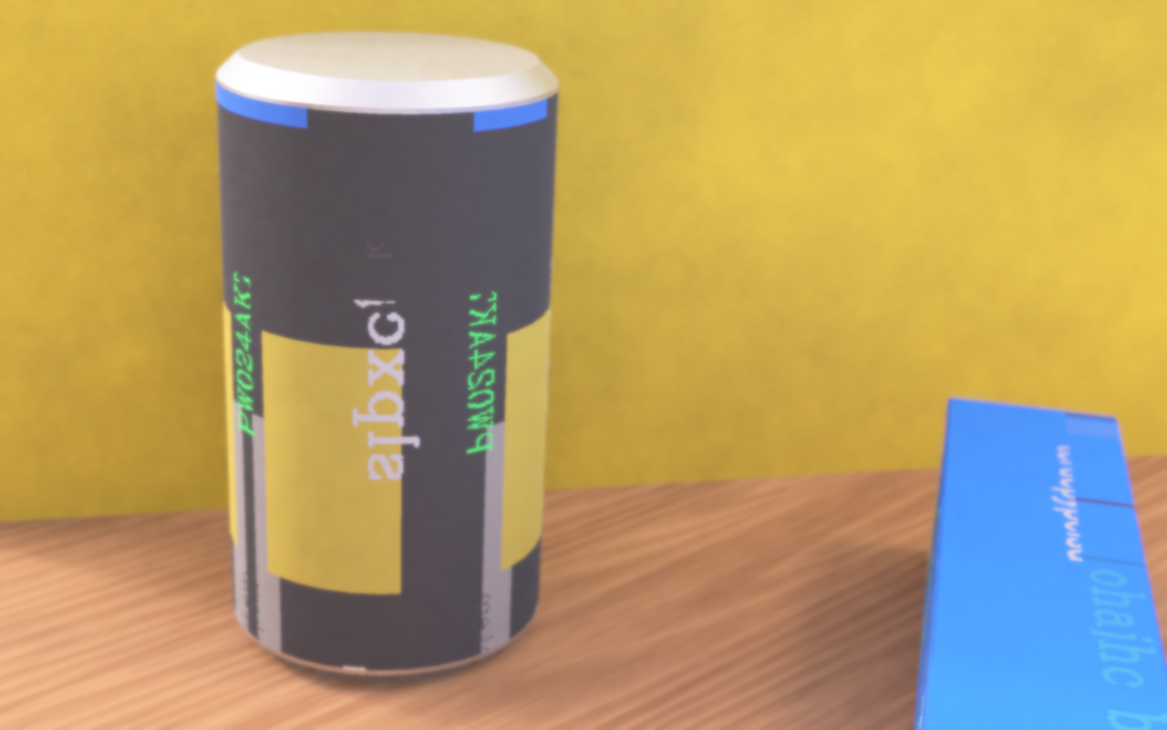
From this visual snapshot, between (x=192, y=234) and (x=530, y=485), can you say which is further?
(x=192, y=234)

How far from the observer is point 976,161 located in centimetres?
42.3

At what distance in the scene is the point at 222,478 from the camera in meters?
0.405

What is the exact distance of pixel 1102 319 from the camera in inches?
17.66

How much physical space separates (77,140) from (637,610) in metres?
0.164

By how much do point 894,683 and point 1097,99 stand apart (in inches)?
6.79

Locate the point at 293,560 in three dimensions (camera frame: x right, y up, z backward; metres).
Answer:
(-0.057, -0.039, -0.324)

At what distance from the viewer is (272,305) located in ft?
1.012

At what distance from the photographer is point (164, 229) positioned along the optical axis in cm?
38.1

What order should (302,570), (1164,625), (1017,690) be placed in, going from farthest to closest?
(1164,625) > (302,570) > (1017,690)

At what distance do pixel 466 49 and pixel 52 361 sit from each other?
0.430ft

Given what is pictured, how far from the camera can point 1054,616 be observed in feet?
0.938

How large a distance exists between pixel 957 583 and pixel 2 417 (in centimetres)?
22.5

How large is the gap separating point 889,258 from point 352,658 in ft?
0.597

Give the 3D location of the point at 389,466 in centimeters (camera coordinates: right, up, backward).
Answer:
(-3.7, -1.9, -31.4)

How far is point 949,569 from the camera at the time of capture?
0.989ft

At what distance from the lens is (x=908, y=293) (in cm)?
43.2

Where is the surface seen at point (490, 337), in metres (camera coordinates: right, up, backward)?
(-0.018, 0.005, -0.313)

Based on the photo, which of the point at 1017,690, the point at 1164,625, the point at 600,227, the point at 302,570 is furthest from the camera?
the point at 600,227

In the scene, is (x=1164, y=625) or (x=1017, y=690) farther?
(x=1164, y=625)

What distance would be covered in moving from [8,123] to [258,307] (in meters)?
0.095

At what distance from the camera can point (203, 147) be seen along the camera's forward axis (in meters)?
0.377
